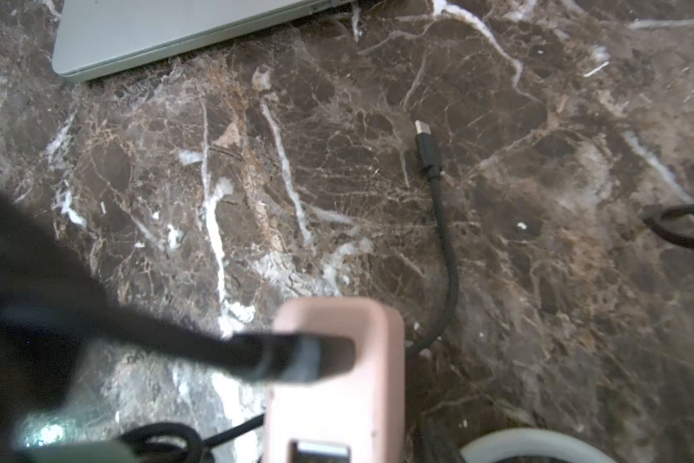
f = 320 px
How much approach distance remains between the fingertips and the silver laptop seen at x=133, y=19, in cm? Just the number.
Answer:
15.9
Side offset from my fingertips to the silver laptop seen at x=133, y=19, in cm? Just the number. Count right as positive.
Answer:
-13.4
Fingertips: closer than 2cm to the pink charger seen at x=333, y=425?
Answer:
no
